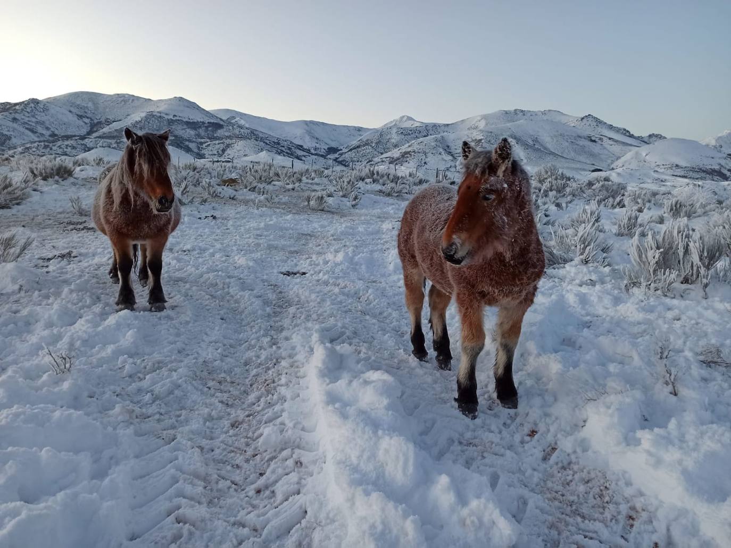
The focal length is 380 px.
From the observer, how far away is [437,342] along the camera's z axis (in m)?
3.63

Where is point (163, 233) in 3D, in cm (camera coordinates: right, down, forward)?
(-230, -46, 427)

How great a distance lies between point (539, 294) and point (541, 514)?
3.15 meters

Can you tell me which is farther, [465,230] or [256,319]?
[256,319]

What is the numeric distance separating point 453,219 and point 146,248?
447cm

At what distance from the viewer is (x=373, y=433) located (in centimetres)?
214

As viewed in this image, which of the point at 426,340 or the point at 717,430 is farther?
the point at 426,340

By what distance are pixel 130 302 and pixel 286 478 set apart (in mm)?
3017

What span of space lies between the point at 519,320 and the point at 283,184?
567 inches

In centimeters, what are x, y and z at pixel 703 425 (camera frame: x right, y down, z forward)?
(201, 90, 223)

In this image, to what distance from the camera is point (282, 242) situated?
25.2 ft

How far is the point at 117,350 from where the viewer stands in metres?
3.08

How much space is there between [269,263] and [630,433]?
202 inches

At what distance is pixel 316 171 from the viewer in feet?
74.2

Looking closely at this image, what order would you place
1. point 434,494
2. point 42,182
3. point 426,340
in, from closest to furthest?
1. point 434,494
2. point 426,340
3. point 42,182

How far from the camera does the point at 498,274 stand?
2533 mm

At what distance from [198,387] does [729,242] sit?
672cm

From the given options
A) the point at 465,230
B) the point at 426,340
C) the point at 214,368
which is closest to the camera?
the point at 465,230

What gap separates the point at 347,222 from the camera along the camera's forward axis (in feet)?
33.1

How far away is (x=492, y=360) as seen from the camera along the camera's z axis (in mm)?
3469

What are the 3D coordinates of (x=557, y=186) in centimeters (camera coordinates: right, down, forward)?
(838, -381, 1645)

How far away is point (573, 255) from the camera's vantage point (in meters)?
6.21

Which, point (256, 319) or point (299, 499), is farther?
point (256, 319)
